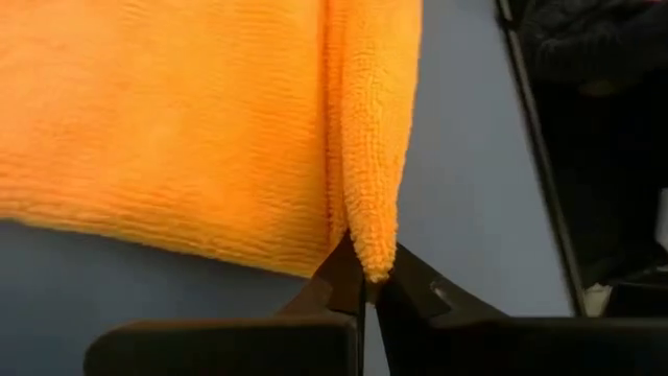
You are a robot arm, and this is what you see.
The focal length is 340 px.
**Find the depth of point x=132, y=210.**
102 mm

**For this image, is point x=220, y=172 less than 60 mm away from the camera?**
no

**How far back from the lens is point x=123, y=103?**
111 mm

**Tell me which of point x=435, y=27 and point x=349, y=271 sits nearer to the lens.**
point x=349, y=271

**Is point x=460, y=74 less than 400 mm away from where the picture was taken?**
yes

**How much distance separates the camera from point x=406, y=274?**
76 mm

